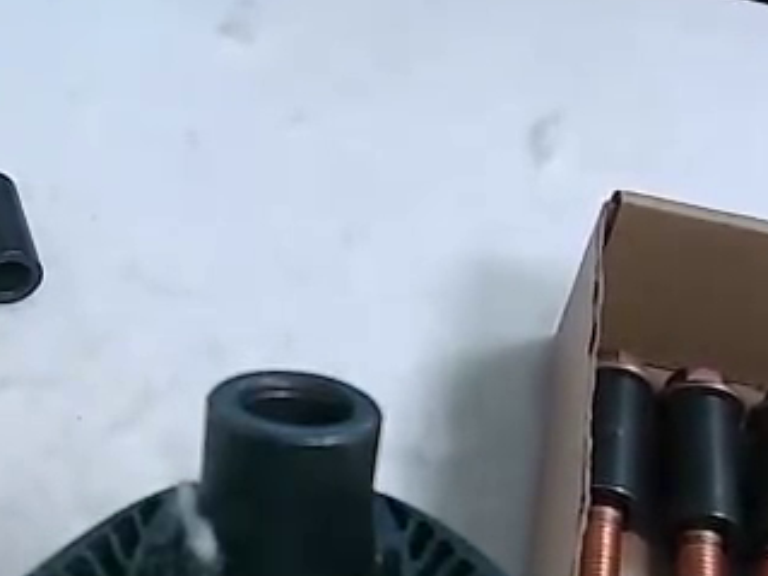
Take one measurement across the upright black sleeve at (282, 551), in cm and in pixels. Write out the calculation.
True size ~ 2.2 cm
Opposite edges: (189, 560), (376, 543)
Size in the image = sqrt((376 - 189)**2 + (560 - 543)**2) = 188 px
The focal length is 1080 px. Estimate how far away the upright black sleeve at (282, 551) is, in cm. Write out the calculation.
Depth = focal length * true size / size in the image = 1080 * 2.2 / 188 = 12.6 cm
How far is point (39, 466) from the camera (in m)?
0.25
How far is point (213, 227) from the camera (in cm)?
30.6
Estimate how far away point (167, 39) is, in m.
0.36
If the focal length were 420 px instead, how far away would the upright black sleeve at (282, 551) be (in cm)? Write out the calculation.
Depth = focal length * true size / size in the image = 420 * 2.2 / 188 = 4.9 cm
